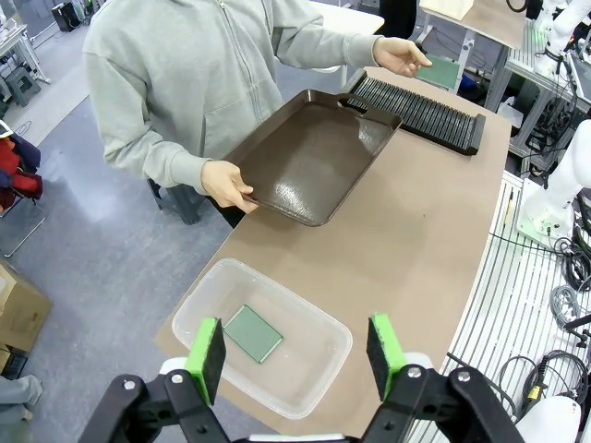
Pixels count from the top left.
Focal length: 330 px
Seen from the camera, the surface at (x=572, y=253) lies at a depth of 850 mm.
The depth of the surface at (x=536, y=329) is 779 mm.
Comparing the surface at (x=57, y=13) with the surface at (x=252, y=12), the nearer to the camera is the surface at (x=252, y=12).
The range from the camera to the surface at (x=330, y=262) is 783 mm.
